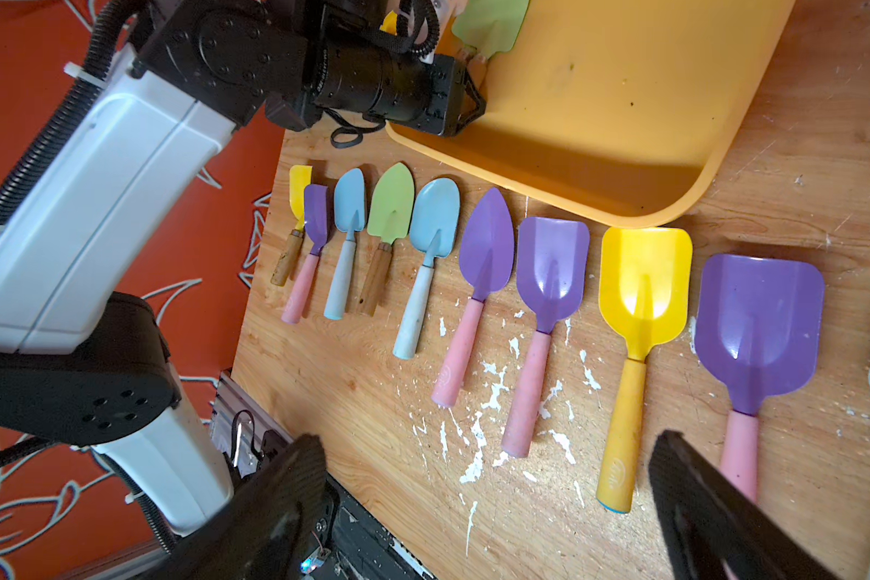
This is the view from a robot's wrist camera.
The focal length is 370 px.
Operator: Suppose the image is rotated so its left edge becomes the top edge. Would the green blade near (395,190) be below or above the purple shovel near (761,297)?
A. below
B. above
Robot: B.
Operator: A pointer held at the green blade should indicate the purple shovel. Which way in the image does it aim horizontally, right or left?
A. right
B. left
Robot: A.
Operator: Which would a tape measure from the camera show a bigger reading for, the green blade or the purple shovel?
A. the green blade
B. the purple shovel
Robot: A.
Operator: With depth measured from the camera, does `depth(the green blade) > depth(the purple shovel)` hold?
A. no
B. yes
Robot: B.
